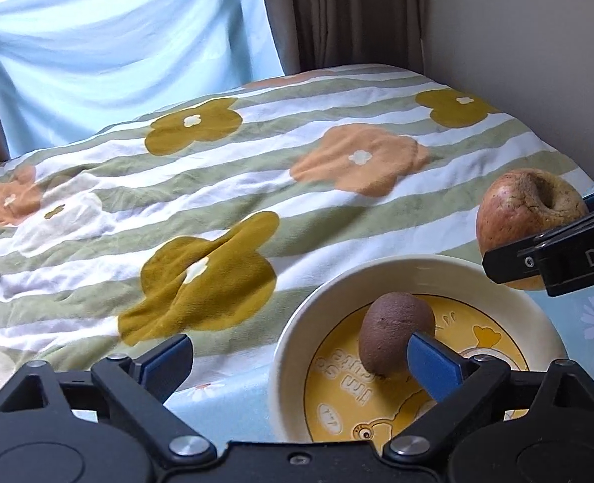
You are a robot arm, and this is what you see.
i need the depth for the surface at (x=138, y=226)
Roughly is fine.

I'd say 28 in.

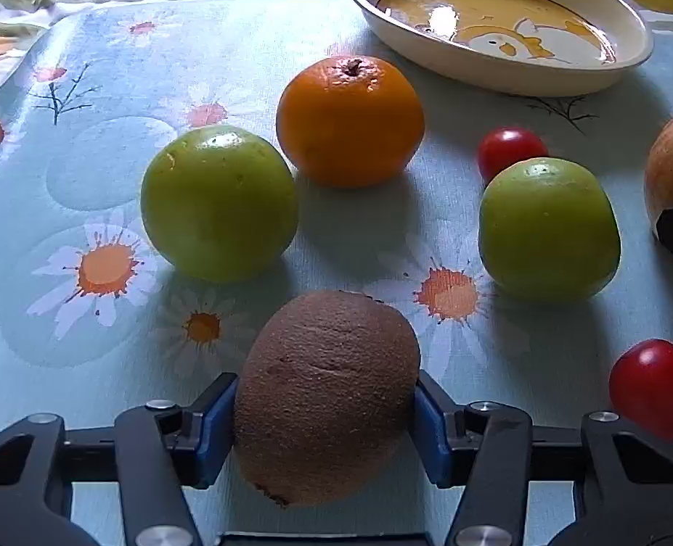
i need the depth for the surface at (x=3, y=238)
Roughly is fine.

I'd say 8 in.

